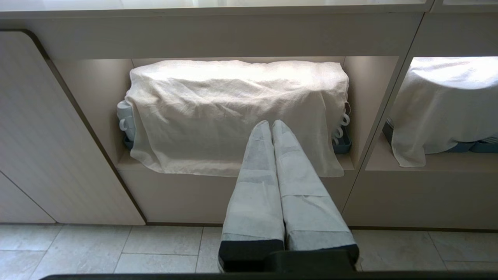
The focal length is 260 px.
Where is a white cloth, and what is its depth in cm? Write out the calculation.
Location: (201, 101)
Endpoints: (134, 118), (341, 119)
Apparent size = √((341 - 134)² + (119 - 118)²) = 207 px
True size ≈ 67.4 cm
Distance = focal length × true size / apparent size = 260 × 67.4 / 207 = 84.7 cm
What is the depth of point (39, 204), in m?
1.035
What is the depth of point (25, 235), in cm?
113.2
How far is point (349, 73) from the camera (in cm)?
85.7
